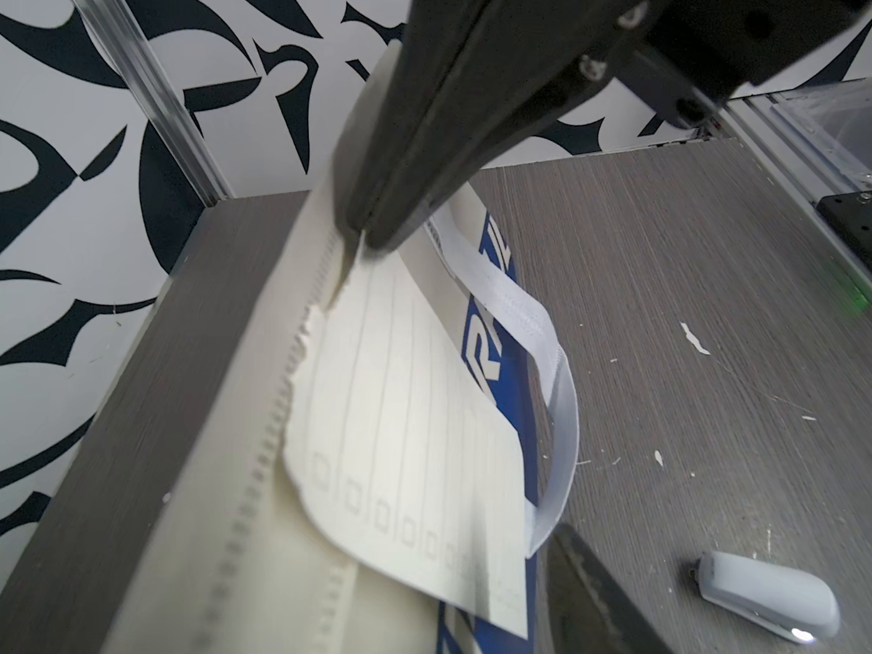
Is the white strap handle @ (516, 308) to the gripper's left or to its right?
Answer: Pretty sure it's right.
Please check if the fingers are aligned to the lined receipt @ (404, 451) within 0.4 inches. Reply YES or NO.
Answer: NO
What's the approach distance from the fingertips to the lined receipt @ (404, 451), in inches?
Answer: Roughly 0.3 inches ahead of the tips.
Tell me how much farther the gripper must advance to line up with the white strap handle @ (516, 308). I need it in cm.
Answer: 8.8 centimeters along the approach axis.
